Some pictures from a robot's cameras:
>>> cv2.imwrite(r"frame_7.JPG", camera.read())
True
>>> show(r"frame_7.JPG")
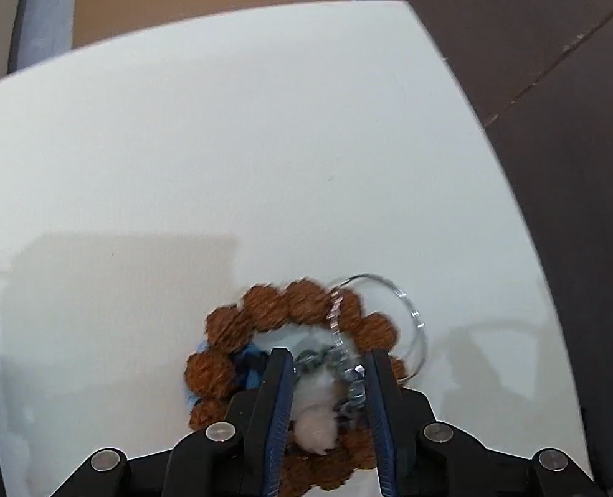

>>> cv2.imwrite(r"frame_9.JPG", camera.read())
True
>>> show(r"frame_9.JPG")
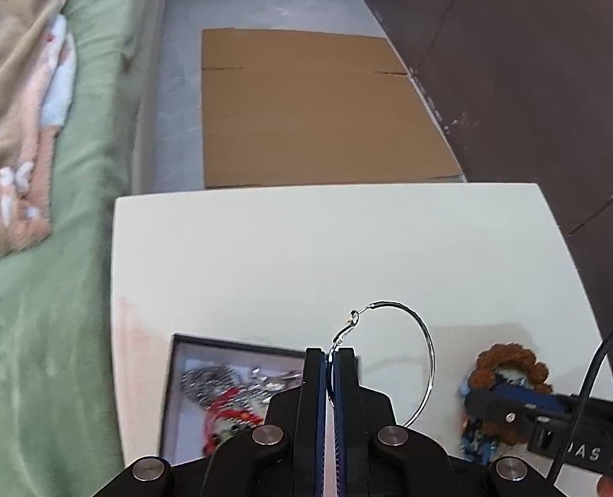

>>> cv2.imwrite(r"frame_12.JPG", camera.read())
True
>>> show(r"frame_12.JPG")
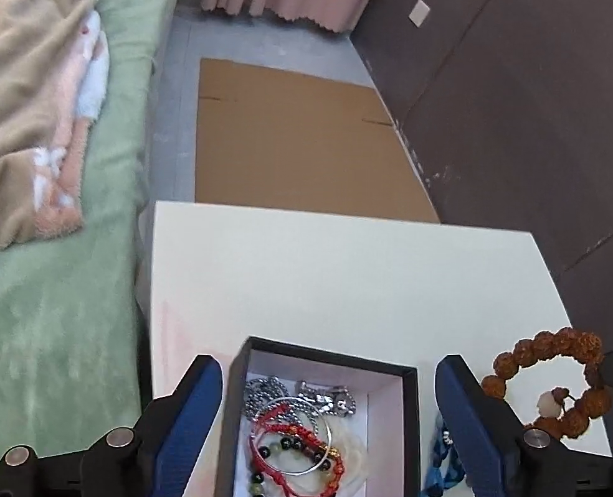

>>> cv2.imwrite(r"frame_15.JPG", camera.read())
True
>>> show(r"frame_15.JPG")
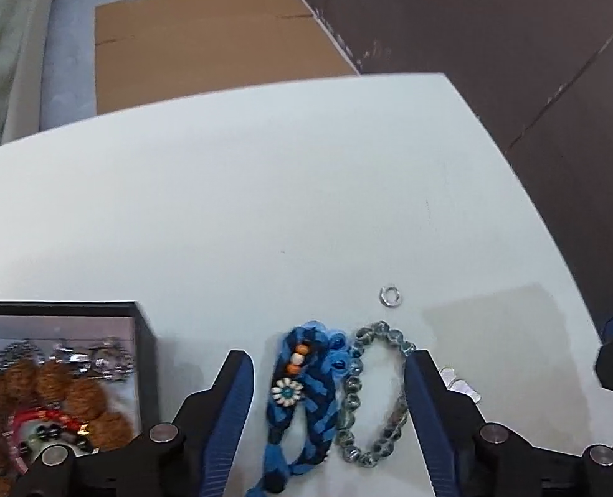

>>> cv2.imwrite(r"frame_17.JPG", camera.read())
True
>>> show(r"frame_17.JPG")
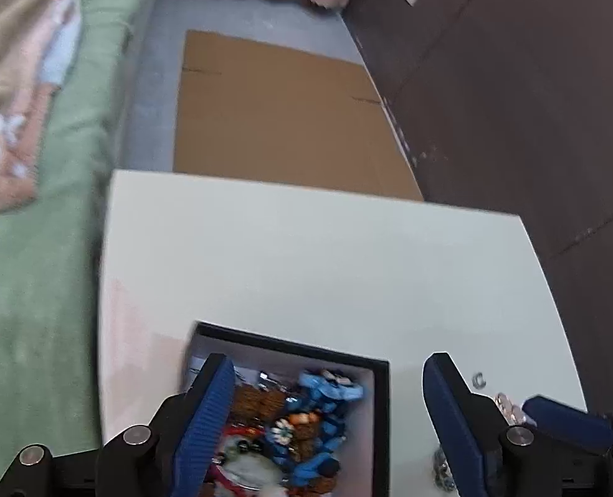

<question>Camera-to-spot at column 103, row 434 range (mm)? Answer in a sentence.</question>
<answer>The spot at column 103, row 434 sits 172 mm from the camera.</answer>
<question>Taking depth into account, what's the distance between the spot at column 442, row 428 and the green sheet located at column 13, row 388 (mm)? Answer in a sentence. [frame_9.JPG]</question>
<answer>The estimated distance from the green sheet located at column 13, row 388 to the spot at column 442, row 428 is 320 mm.</answer>
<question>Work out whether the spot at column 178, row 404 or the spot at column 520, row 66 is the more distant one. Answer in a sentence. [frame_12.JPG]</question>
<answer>Comparing the spot at column 178, row 404 with the spot at column 520, row 66, the object at greater depth is the spot at column 520, row 66.</answer>
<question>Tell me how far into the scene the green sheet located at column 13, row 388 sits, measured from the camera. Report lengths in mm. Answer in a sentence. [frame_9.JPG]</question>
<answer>Looking through the camera, the green sheet located at column 13, row 388 is about 203 mm away.</answer>
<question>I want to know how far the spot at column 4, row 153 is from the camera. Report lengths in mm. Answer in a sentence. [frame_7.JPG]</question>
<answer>The camera sees the spot at column 4, row 153 at a depth of 155 mm.</answer>
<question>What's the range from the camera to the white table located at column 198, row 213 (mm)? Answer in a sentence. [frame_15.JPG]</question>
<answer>The distance between the lens and the white table located at column 198, row 213 is 215 mm.</answer>
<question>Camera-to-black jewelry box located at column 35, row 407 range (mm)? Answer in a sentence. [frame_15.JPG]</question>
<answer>The black jewelry box located at column 35, row 407 lies at roughly 135 mm from the camera.</answer>
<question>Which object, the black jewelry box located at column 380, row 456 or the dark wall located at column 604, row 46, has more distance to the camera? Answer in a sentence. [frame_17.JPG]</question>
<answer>Of the black jewelry box located at column 380, row 456 and the dark wall located at column 604, row 46, the camera is farther from the dark wall.</answer>
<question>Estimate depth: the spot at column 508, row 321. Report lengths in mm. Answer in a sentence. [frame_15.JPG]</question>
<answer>The camera is separated from the spot at column 508, row 321 by 229 mm.</answer>
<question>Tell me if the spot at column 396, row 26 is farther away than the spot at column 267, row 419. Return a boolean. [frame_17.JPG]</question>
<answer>True</answer>
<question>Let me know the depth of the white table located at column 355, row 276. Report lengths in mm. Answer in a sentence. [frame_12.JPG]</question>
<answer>Looking through the camera, the white table located at column 355, row 276 is about 316 mm away.</answer>
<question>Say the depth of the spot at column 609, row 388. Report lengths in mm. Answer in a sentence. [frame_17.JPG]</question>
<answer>The distance from the camera to the spot at column 609, row 388 is 537 mm.</answer>
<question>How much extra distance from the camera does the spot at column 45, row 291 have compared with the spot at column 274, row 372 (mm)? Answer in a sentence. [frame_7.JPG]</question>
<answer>Relative to the spot at column 274, row 372, the spot at column 45, row 291 is further back by 42 mm.</answer>
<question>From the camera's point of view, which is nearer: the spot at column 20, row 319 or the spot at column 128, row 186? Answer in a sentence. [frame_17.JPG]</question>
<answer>Of the spot at column 20, row 319 and the spot at column 128, row 186, nearest the camera position is the spot at column 20, row 319.</answer>
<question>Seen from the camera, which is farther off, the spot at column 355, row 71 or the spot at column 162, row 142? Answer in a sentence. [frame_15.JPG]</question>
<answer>Comparing the spot at column 162, row 142 and the spot at column 355, row 71, the more distant object is the spot at column 355, row 71.</answer>
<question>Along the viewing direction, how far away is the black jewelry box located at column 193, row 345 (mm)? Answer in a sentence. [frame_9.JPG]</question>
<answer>Looking through the camera, the black jewelry box located at column 193, row 345 is about 200 mm away.</answer>
